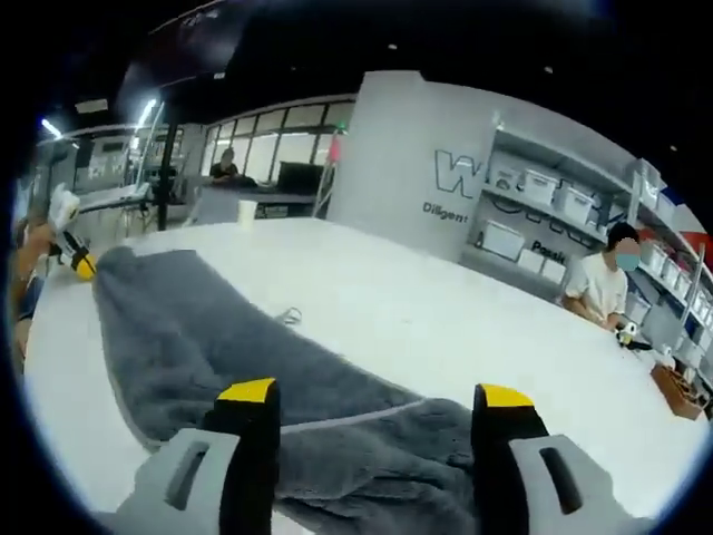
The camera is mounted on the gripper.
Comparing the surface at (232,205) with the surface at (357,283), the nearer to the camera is the surface at (357,283).
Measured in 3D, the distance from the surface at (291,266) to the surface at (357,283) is 0.15 metres.
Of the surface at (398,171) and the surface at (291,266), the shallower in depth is the surface at (291,266).
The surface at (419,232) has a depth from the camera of 2.62 metres.
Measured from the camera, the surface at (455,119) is 2.11 metres away.
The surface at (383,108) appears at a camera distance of 2.31 metres.
